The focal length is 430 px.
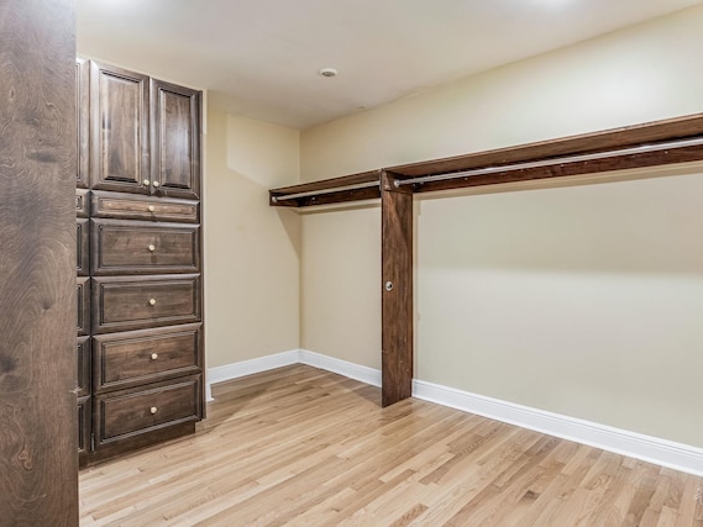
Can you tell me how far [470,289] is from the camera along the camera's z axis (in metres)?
3.17

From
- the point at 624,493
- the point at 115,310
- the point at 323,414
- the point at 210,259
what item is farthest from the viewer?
the point at 210,259

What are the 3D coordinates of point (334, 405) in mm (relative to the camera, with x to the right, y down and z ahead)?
(-130, 1098, 3338)

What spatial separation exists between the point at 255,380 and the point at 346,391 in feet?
2.94

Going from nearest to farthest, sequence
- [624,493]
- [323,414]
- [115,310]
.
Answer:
[624,493] < [115,310] < [323,414]

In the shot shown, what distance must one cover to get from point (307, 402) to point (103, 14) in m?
2.81

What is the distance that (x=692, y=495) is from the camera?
2024 mm

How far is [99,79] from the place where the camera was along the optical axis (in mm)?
2458

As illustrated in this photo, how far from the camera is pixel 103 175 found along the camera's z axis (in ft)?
8.15

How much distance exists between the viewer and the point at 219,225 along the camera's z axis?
156 inches

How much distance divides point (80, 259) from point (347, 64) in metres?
2.04

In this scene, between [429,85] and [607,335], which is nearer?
[607,335]

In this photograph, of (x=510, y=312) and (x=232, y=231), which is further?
(x=232, y=231)

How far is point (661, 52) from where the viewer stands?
2294 mm

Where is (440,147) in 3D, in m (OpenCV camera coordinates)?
(0.70, -0.91, 3.33)

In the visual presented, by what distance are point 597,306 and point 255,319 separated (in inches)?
117

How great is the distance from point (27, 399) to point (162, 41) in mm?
2429

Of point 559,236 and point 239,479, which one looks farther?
point 559,236

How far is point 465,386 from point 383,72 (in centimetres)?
238

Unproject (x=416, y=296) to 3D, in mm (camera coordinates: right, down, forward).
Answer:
(537, 272, 3493)

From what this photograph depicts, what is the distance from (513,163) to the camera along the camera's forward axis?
108 inches

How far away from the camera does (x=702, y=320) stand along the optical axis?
2.21 metres

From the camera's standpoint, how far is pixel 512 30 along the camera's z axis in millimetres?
2453
